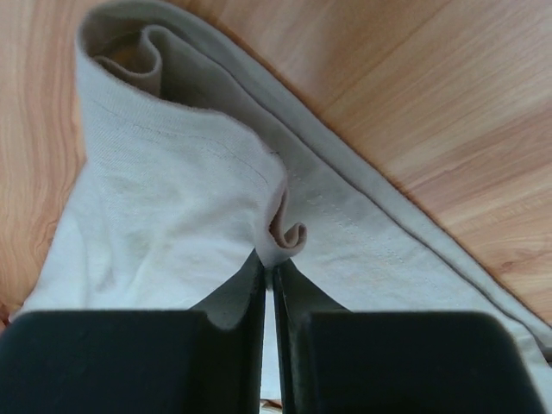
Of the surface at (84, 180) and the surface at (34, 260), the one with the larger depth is the surface at (34, 260).
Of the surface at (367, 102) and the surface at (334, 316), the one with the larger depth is the surface at (367, 102).
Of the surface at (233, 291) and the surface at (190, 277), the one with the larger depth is the surface at (190, 277).
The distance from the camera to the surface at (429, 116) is 9.6 centimeters.
